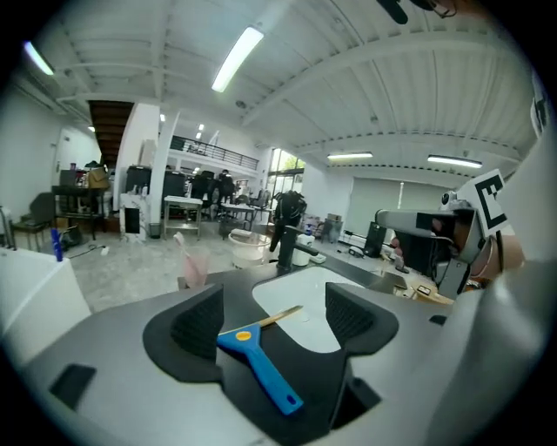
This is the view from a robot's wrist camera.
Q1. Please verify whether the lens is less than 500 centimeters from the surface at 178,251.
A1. yes

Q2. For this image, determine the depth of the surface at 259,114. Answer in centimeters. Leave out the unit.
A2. 239.2

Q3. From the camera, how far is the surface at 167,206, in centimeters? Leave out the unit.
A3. 243.3

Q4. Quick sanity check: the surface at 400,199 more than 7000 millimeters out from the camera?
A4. no

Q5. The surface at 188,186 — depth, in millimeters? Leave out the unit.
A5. 2829

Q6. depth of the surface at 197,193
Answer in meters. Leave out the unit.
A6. 2.906

